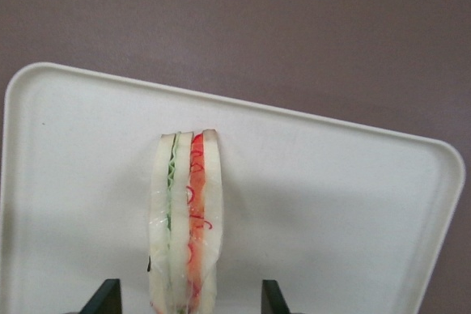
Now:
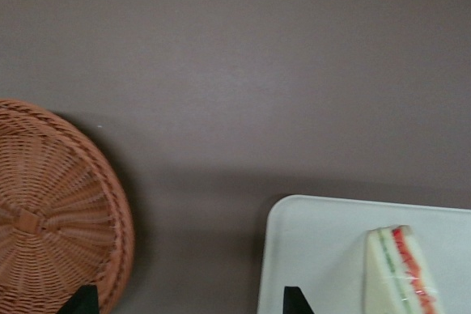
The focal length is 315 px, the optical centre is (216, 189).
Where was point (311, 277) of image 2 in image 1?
[82, 200]
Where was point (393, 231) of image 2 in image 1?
[194, 136]
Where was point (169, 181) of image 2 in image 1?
out of view
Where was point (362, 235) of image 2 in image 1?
[155, 139]
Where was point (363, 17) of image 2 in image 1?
out of view
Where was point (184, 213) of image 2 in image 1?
out of view
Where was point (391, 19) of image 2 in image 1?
out of view
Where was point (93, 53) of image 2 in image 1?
out of view
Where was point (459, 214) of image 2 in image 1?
[289, 121]
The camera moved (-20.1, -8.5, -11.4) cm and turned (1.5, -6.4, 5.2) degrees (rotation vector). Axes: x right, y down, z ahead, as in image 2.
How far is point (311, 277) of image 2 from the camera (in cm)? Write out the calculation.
In image 1: (82, 200)
Lens distortion: small
Without the rotation = (82, 200) rotated by (-1.5, 6.4, -5.2) degrees = (123, 218)
Parallax in x = 123 - 311 = -188 px
Pixels from centre = 123 - 216 = -93 px
Depth = (focal length * move right - pixels from centre * move ahead) / parallax = (315 * (-20.1) - (-93) * (-11.4)) / (-188) = (-6331.5 - 1060.2) / (-188) = -7391.7 / (-188) = 39.3 cm
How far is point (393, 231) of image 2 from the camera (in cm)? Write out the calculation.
In image 1: (194, 136)
Lens distortion: small
Without the rotation = (194, 136) rotated by (-1.5, 6.4, -5.2) degrees = (225, 145)
Parallax in x = 225 - 393 = -168 px
Pixels from centre = 225 - 216 = 9 px
Depth = (focal length * move right - pixels from centre * move ahead) / parallax = (315 * (-20.1) - 9 * (-11.4)) / (-168) = (-6331.5 - (-102.6)) / (-168) = -6228.9 / (-168) = 37.1 cm
